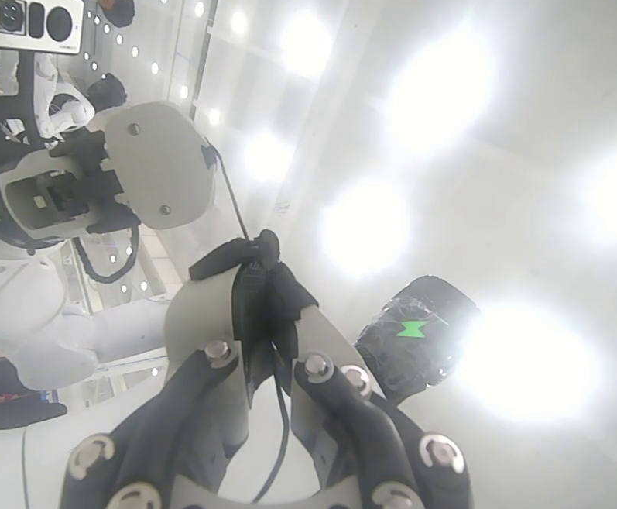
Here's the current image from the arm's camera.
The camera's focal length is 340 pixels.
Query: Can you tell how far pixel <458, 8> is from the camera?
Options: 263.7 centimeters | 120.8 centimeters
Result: 263.7 centimeters
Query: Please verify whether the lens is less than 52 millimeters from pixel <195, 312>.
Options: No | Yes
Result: No
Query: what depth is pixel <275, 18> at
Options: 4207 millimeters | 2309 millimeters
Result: 4207 millimeters
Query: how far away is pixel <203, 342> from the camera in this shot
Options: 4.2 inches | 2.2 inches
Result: 4.2 inches
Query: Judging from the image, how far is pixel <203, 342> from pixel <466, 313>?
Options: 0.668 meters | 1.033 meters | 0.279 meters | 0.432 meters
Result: 0.432 meters
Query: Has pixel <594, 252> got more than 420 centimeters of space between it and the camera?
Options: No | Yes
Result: No
